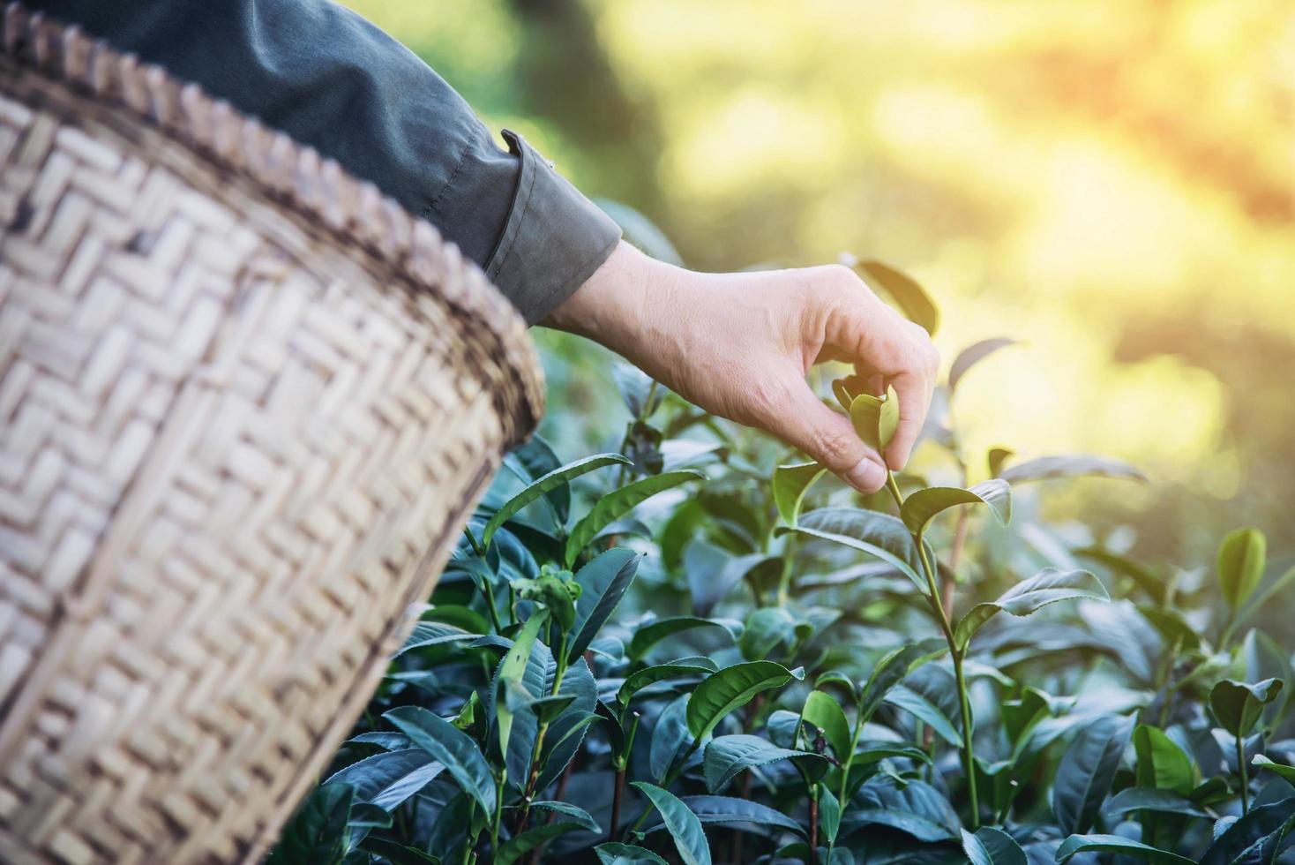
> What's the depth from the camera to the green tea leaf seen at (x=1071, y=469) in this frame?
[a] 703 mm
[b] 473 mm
a
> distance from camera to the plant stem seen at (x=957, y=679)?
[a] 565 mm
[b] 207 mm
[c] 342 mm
a
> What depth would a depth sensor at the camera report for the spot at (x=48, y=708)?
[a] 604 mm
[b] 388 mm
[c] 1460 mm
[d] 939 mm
b
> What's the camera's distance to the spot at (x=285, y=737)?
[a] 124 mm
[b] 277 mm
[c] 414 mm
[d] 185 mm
c
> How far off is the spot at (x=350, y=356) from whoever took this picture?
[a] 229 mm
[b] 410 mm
b
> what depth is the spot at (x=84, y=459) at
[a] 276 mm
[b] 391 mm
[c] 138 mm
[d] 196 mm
b
